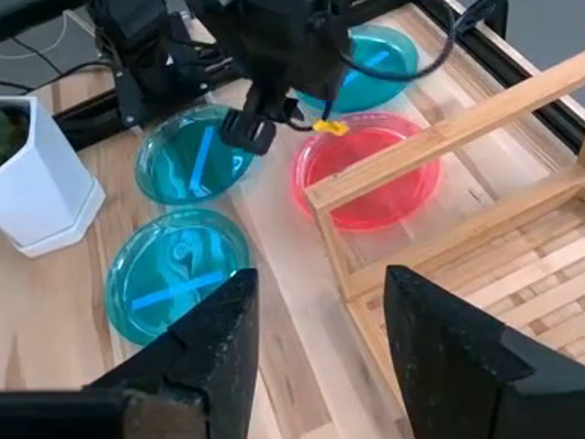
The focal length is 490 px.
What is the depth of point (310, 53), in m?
0.376
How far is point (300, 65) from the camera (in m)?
0.389
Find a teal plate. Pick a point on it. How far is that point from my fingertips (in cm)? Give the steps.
Where the fingertips would meet: pixel (324, 287), depth ≈ 10.9 cm
Teal plate: pixel (185, 253), depth ≈ 52.9 cm
Forward = object depth - fingertip depth = 52.9 - 10.9 = 42.0 cm
Right of the fingertips ≈ -10.9 cm
Down from the fingertips ≈ 3.5 cm
Total distance = √(forward² + right² + down²) = √(42.0² + (-10.9)² + 3.5²) = 43.5 cm
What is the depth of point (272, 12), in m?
0.360
